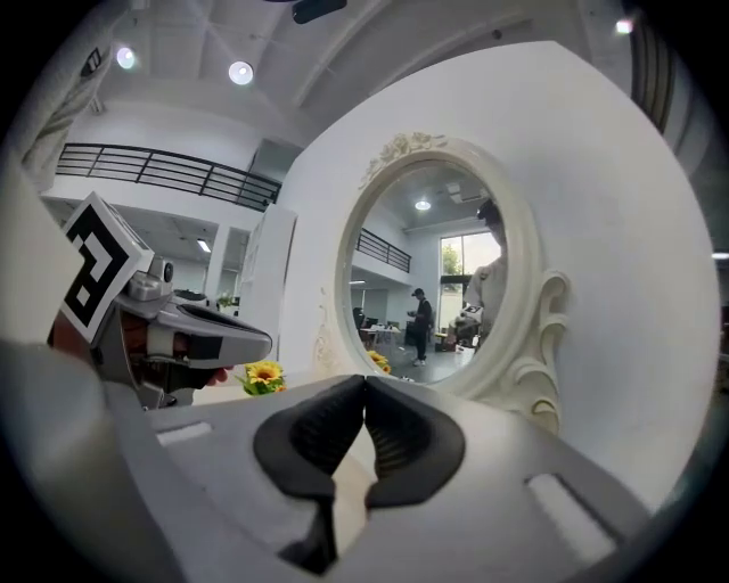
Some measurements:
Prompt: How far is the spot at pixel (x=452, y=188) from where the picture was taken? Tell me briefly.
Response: The spot at pixel (x=452, y=188) is at a depth of 32.6 centimeters.

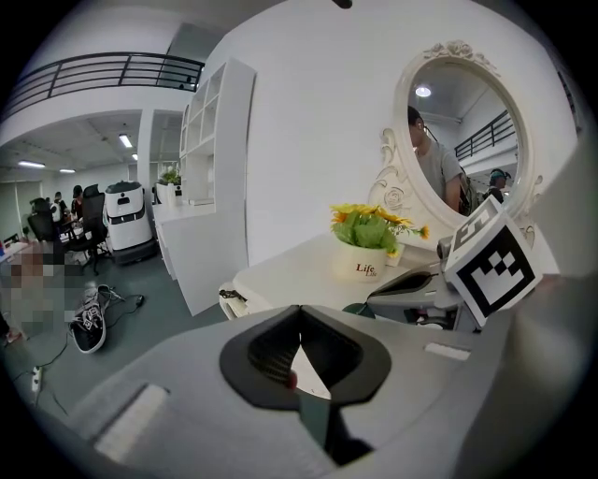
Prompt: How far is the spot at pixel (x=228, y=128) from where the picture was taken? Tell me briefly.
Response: The spot at pixel (x=228, y=128) is at a depth of 73.2 centimeters.

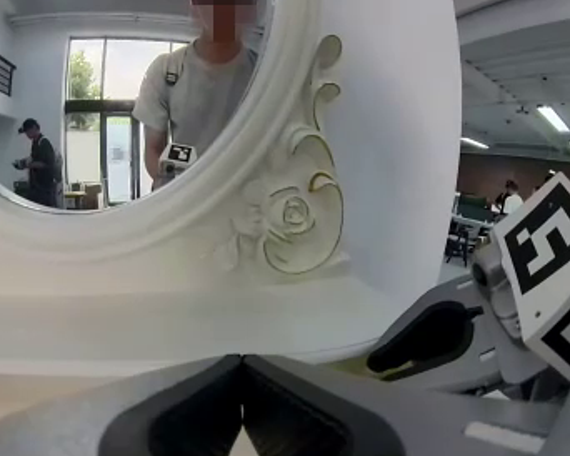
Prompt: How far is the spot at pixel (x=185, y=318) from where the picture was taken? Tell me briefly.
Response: The spot at pixel (x=185, y=318) is at a depth of 22.9 centimeters.

